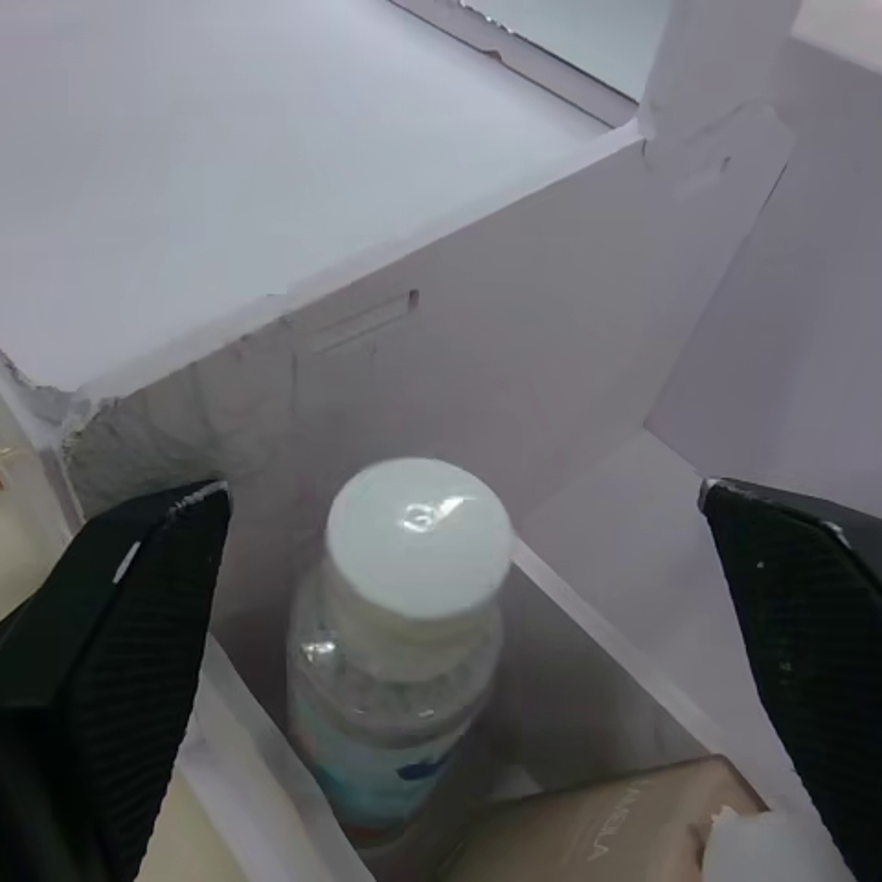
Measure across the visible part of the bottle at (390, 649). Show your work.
True size: about 2.9 cm
Opposite edges: (293, 620), (492, 680)
Apparent size = sqrt((492 - 293)^2 + (680 - 620)^2) = 208 px
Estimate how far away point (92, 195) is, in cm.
12.0
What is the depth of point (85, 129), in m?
0.13
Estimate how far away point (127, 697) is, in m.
0.07
